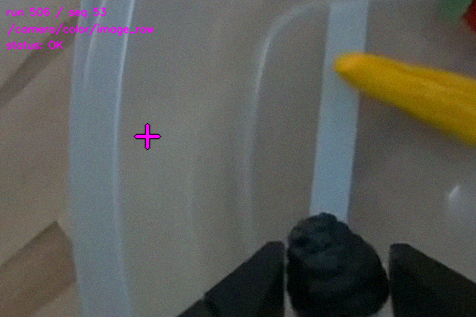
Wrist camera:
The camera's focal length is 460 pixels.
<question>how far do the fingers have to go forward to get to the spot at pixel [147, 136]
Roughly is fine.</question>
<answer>6 cm</answer>
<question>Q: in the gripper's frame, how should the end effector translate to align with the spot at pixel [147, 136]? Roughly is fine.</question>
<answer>6 cm to the left / 1 cm up</answer>
